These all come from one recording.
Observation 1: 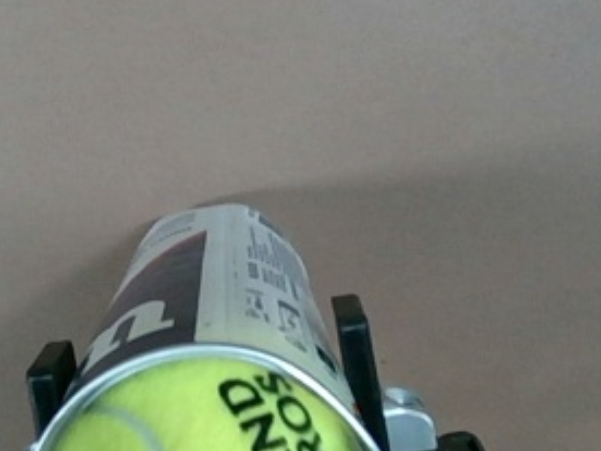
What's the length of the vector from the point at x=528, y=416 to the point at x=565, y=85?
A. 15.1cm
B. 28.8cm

A

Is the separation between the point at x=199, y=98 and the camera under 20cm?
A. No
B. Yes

A

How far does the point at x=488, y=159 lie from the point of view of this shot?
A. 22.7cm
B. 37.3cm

B

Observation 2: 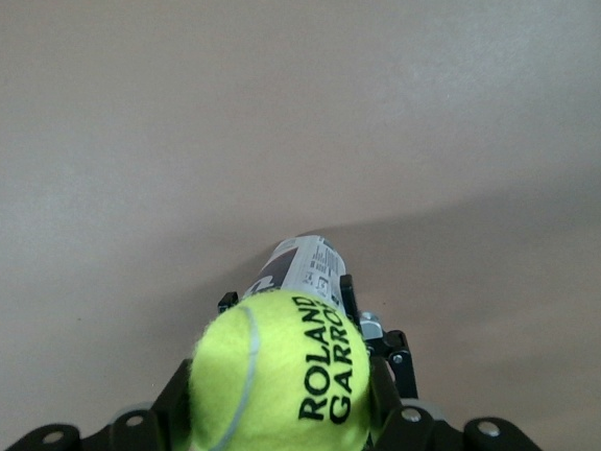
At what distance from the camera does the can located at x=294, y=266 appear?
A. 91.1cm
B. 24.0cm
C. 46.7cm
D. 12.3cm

B

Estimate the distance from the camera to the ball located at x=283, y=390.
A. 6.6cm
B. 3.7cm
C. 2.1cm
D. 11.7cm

D

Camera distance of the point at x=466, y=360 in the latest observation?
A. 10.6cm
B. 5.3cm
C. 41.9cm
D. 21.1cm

C

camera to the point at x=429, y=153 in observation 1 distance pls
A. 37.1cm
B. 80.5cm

A

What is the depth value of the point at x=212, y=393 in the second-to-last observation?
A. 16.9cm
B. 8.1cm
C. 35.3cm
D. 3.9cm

A

